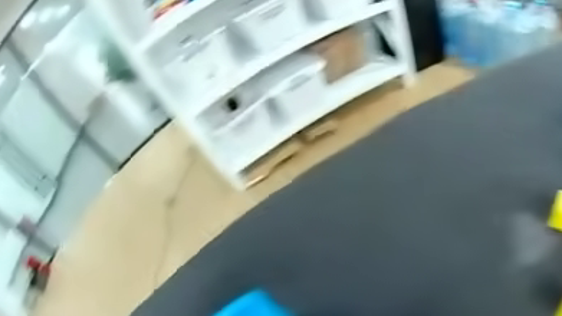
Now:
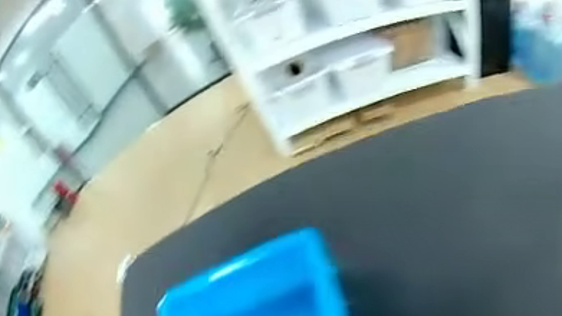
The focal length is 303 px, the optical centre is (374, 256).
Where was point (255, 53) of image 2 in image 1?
[190, 96]
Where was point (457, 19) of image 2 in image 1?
[384, 20]
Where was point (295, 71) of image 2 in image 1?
[233, 105]
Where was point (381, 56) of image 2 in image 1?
[315, 73]
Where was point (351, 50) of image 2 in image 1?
[285, 73]
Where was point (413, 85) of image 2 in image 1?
[352, 94]
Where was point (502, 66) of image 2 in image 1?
[437, 57]
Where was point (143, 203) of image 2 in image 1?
[114, 263]
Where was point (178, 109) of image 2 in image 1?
[130, 162]
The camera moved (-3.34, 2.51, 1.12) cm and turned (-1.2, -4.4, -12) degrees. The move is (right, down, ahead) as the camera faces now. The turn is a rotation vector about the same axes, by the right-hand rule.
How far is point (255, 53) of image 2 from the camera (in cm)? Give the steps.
Same point in image 1: (190, 96)
Lens distortion: too large to triangulate
Estimated depth ~ 104.0 cm
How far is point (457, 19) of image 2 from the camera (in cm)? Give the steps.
Same point in image 1: (384, 20)
Lens distortion: too large to triangulate
Estimated depth ~ 118.5 cm
